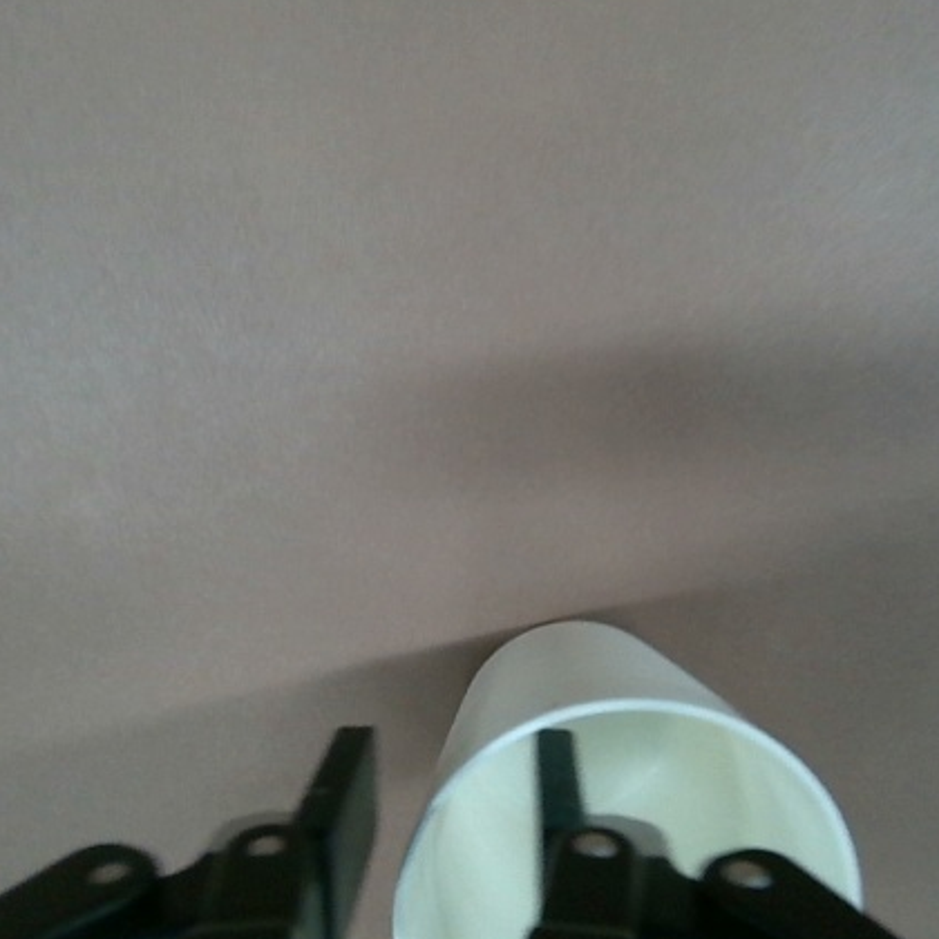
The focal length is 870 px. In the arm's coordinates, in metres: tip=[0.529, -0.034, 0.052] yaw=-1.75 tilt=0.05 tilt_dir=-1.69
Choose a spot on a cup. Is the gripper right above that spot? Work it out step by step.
Cup: at (669, 761)
Going straight down, the gripper lands at: (455, 709)
Error right in the picture: about 0.054 m
Error up in the picture: about -0.014 m
Picture right, in the arm's axes = (cos(yaw), sin(yaw)) = (cos(-1.75), sin(-1.75)) = (-0.178, -0.984)
Picture up, in the arm's axes = (-sin(yaw), cos(yaw)) = (0.984, -0.178)
Move = error right * picture right + error up * picture up = 0.054 * (-0.178, -0.984) + (-0.014) * (0.984, -0.178) = (-0.023, -0.051) m
New position = tip + move = (0.529, -0.034) + (-0.023, -0.051) = (0.506, -0.085) m
Length of the move = sqrt((-0.023)^2 + (-0.051)^2) = 0.056 m
Lined up (within 0.02 m)? 0.056 >= 0.02, so no
